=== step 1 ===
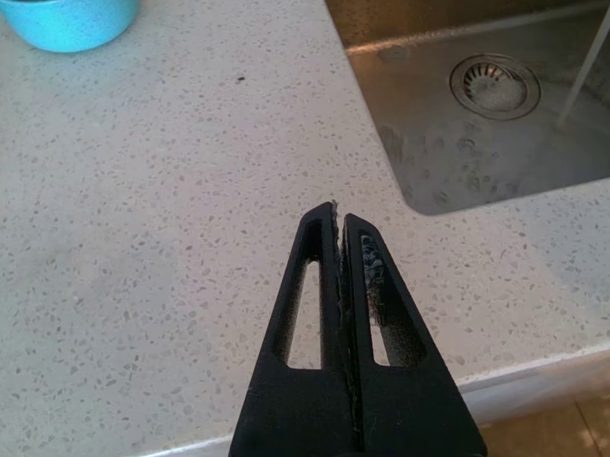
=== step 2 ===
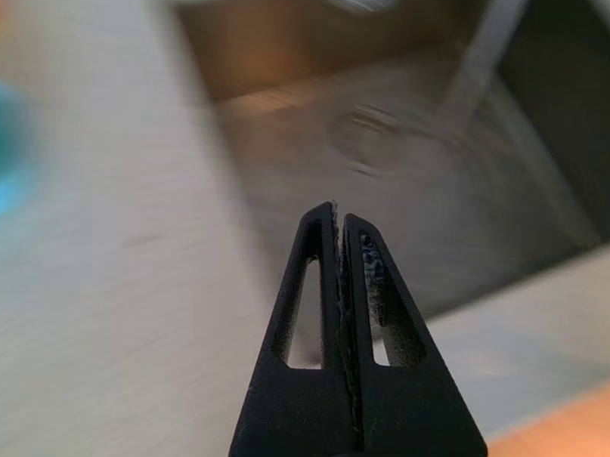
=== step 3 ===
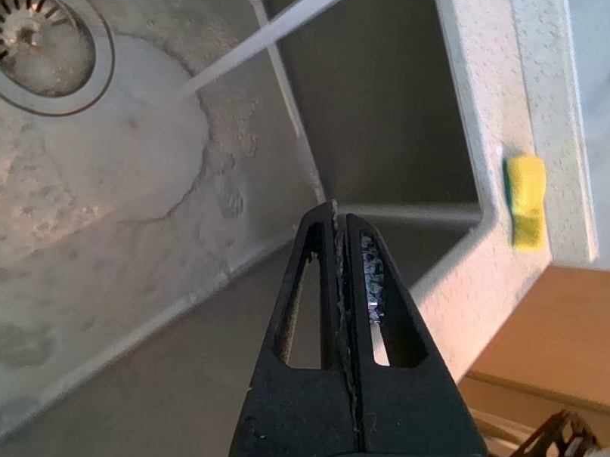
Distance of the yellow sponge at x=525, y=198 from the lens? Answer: roughly 50.8 centimetres
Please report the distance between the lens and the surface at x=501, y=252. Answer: roughly 52.1 centimetres
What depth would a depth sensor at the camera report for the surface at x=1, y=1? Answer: roughly 41.2 centimetres
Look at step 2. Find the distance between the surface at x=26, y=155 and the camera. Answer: roughly 41.5 centimetres
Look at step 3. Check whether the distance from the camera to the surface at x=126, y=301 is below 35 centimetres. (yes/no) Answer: no
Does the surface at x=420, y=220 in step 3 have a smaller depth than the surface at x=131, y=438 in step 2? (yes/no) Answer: no
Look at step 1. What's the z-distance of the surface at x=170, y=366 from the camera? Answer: roughly 26.5 centimetres
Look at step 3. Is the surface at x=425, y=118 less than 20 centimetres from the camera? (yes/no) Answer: no
